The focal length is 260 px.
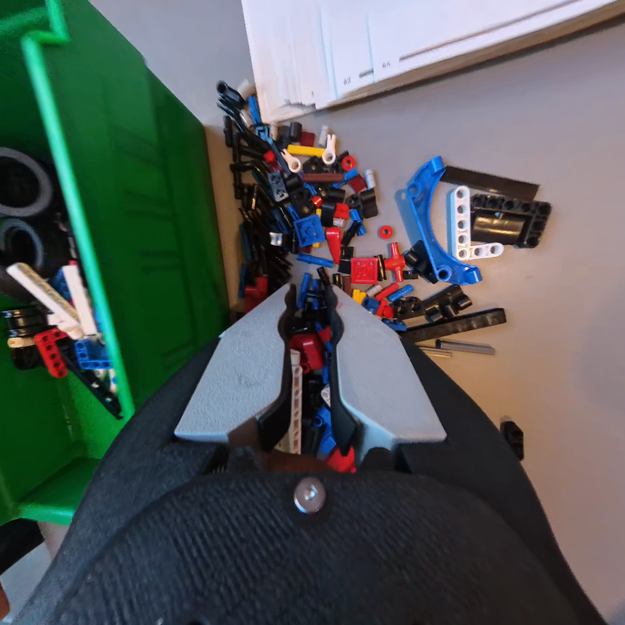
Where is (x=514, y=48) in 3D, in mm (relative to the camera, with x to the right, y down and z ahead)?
(98, -129, 127)

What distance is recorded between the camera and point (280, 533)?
1.77 inches

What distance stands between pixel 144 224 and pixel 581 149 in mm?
214

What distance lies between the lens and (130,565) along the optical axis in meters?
0.041

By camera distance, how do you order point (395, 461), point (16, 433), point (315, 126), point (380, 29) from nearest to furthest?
point (395, 461)
point (380, 29)
point (315, 126)
point (16, 433)

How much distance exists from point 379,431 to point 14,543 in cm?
49.3

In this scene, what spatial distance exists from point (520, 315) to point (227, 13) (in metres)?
0.248

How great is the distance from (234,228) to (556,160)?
0.614ft

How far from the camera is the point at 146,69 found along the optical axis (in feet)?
0.386

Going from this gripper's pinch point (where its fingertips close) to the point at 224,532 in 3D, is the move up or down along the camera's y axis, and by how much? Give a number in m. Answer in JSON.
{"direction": "down", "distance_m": 0.053}

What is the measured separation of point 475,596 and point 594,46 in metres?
0.218

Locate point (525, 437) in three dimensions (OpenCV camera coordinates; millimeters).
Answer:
(137, 81, 169)

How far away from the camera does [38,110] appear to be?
14.6 centimetres

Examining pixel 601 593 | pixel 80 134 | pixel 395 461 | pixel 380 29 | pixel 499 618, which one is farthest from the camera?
pixel 601 593

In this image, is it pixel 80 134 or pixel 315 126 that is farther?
pixel 315 126

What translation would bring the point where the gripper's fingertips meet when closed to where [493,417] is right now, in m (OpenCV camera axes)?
(0.118, 0.083, 0.018)

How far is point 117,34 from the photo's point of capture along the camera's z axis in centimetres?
10.2

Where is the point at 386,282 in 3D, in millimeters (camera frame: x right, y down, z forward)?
(47, -19, 167)

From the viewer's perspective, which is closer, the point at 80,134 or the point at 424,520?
the point at 424,520

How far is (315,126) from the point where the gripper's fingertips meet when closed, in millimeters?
97

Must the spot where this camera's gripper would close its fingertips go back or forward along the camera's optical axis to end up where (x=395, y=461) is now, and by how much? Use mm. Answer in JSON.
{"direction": "back", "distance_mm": 89}

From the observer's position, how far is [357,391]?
75 mm

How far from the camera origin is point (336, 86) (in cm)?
14.0

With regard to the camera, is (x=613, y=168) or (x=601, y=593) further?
(x=601, y=593)

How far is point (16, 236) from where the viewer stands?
19.2 centimetres

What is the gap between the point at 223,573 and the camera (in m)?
0.041

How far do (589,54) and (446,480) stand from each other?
0.664 ft
